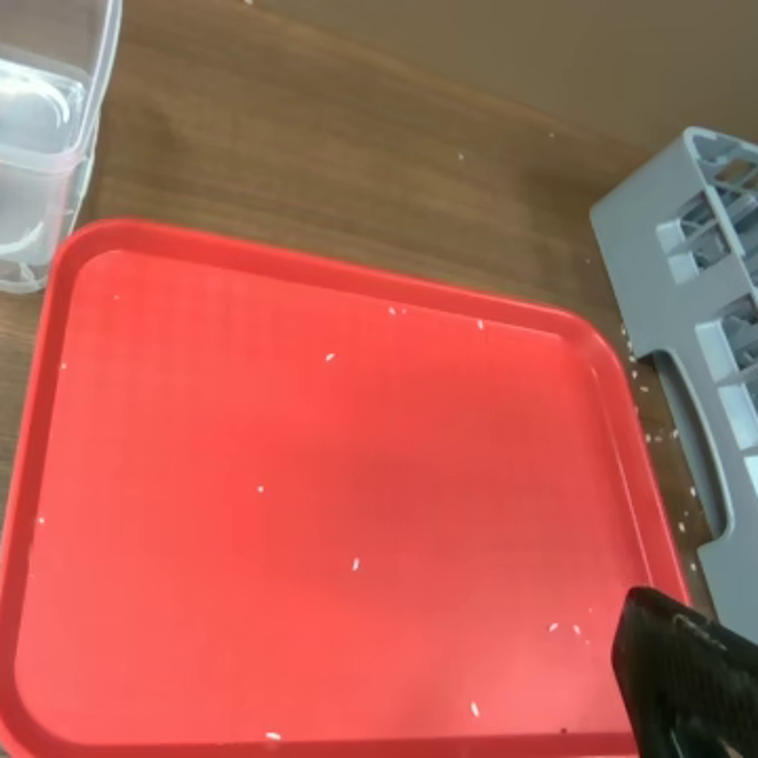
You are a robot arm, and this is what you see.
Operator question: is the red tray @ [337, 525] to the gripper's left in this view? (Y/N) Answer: N.
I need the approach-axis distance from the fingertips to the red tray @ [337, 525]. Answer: Approx. 24.0 cm.
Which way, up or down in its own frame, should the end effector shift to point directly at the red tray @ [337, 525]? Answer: Down.
